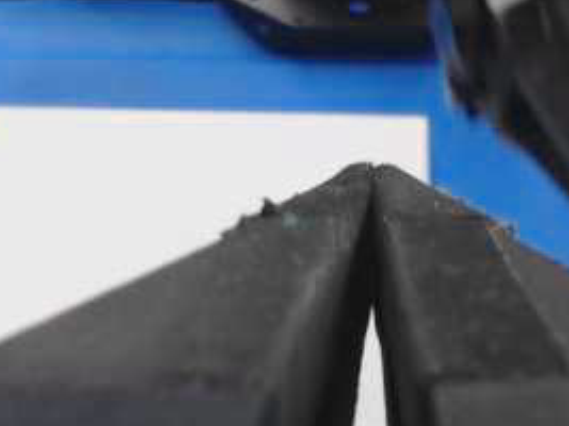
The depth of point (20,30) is 76 cm.
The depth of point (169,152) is 66 cm.
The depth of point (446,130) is 67 cm.
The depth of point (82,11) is 77 cm.
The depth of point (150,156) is 65 cm.
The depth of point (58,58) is 73 cm.
